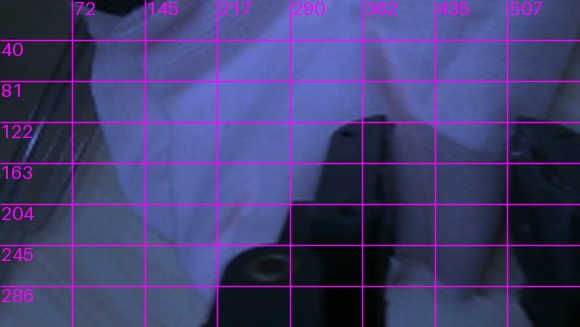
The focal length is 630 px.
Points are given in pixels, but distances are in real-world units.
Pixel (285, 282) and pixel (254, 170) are 0.04m apart.
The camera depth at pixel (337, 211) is 0.07m.
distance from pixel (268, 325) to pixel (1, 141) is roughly 0.15m
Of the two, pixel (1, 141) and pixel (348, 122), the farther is pixel (1, 141).
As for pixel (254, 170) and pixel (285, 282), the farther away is pixel (254, 170).
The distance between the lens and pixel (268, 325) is 0.06m.
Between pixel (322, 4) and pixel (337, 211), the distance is 0.04m.
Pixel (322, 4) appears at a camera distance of 0.10m.
